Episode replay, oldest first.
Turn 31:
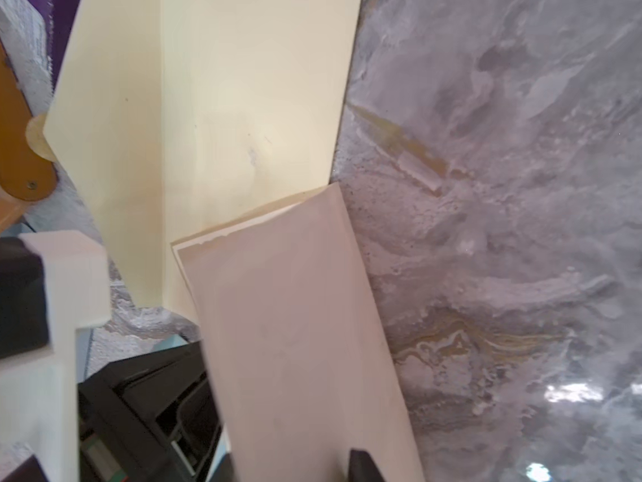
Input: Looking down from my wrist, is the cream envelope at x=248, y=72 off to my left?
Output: Yes.
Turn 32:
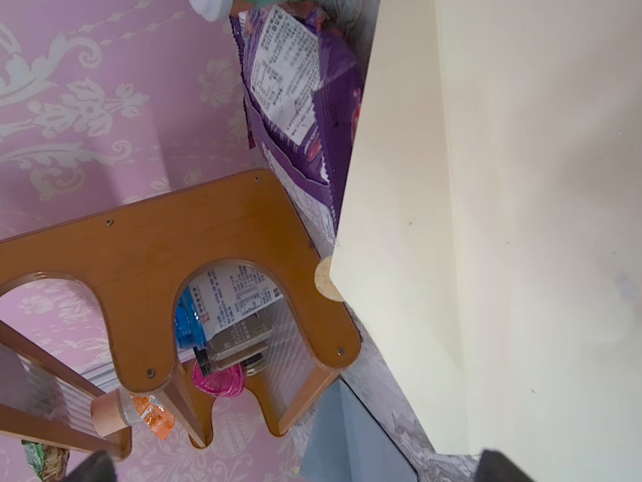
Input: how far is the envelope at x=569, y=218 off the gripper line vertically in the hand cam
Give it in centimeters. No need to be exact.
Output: 4 cm up.
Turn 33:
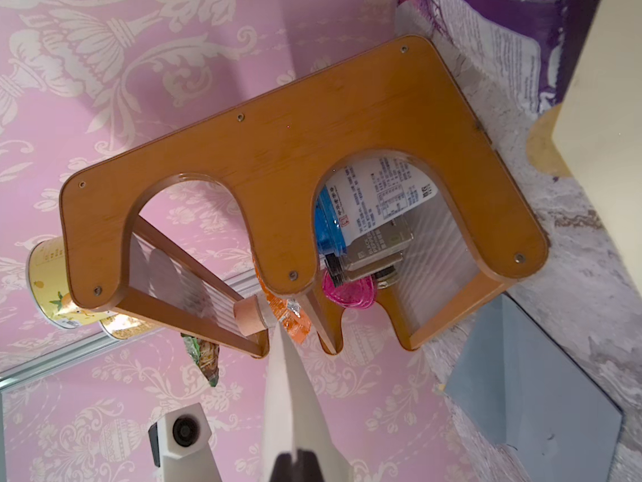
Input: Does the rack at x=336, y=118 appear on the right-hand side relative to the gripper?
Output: Yes.
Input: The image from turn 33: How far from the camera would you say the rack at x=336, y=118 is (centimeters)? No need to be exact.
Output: Approximately 28 cm.
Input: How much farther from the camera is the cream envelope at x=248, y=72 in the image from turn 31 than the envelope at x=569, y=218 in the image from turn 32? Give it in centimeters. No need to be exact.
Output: 6 cm.
